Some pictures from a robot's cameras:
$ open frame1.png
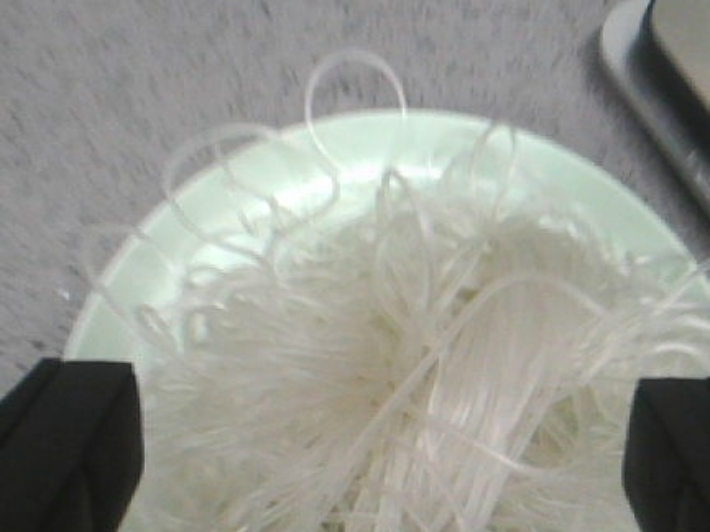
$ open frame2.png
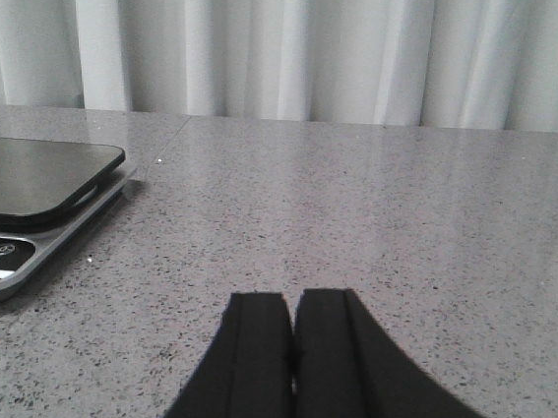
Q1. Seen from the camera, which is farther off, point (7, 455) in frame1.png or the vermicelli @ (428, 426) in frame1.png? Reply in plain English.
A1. For point (7, 455) in frame1.png versus the vermicelli @ (428, 426) in frame1.png, the deeper object is the vermicelli @ (428, 426) in frame1.png.

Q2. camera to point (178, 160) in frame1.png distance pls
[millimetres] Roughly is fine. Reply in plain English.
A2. The camera is separated from point (178, 160) in frame1.png by 264 millimetres.

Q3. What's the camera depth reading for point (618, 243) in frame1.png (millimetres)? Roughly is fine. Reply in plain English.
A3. The range from the camera to point (618, 243) in frame1.png is 235 millimetres.

